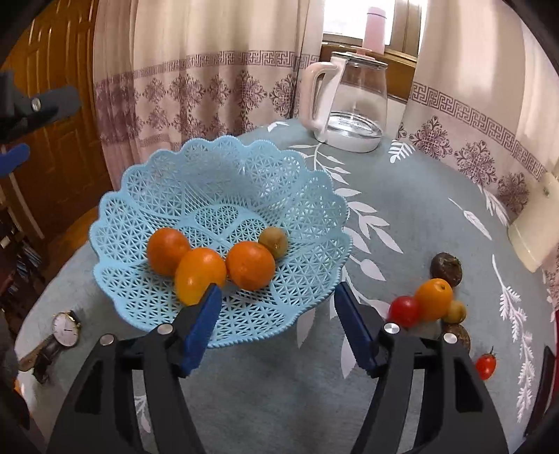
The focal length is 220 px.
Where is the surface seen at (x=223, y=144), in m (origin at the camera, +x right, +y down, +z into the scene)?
(-0.062, -0.098, 0.228)

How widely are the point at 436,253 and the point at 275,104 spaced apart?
1.844 feet

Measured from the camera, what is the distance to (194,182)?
8.90 inches

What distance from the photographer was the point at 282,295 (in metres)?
0.152

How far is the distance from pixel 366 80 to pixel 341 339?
394mm

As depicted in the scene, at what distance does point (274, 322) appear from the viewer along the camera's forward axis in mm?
117

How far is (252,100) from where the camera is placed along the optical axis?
583 millimetres

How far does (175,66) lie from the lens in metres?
0.626

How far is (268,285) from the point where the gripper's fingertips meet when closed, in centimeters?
4.0

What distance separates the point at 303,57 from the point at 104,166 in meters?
1.588

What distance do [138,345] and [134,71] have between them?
121.2cm

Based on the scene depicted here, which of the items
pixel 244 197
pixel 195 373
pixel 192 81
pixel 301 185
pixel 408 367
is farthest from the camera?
pixel 192 81

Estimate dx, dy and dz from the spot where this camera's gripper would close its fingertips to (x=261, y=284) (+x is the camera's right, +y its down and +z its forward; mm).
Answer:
(-13, 3, 26)

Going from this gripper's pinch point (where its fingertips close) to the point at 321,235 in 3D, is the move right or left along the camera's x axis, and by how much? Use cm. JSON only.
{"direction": "right", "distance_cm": 3.6}

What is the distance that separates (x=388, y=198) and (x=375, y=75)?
23.2 centimetres

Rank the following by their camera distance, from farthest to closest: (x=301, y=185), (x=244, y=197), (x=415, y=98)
1. (x=415, y=98)
2. (x=244, y=197)
3. (x=301, y=185)

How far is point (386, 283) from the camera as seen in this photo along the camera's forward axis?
181mm

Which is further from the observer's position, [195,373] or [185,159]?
[185,159]

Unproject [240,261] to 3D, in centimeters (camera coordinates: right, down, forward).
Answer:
(-2.7, 2.2, 15.2)

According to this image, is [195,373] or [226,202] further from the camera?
[226,202]

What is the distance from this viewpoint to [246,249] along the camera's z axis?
157 millimetres

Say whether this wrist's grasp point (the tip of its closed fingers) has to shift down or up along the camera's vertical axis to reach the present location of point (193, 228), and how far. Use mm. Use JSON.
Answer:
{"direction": "up", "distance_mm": 38}

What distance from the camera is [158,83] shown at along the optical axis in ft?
2.500

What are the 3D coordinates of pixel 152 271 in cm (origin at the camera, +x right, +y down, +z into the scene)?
(-10.6, 3.4, 15.7)

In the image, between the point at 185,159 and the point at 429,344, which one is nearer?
the point at 429,344

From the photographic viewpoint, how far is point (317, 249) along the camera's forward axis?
0.174 m

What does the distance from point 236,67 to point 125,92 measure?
2.802ft
